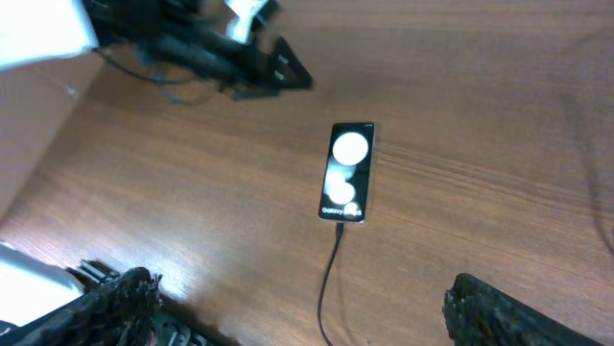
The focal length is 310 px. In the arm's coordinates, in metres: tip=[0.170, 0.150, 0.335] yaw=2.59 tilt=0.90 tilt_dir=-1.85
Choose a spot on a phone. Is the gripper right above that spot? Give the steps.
Phone: at (352, 135)
Spot straight below the gripper: (395, 307)
Offset right in the picture ≈ -0.039 m
Offset up in the picture ≈ 0.256 m
Picture right, in the arm's axes = (cos(yaw), sin(yaw)) = (cos(2.59), sin(2.59)) = (-0.852, 0.524)
Picture up, in the arm's axes = (-sin(yaw), cos(yaw)) = (-0.524, -0.852)
Move = offset right * picture right + offset up * picture up = -0.039 * (-0.852, 0.524) + 0.256 * (-0.524, -0.852) = (-0.101, -0.239) m
New position = tip + move = (0.170, 0.150) + (-0.101, -0.239) = (0.069, -0.089) m
Length of the move = sqrt((-0.101)^2 + (-0.239)^2) = 0.259 m
Lined up (within 0.02 m)? 0.259 >= 0.02, so no
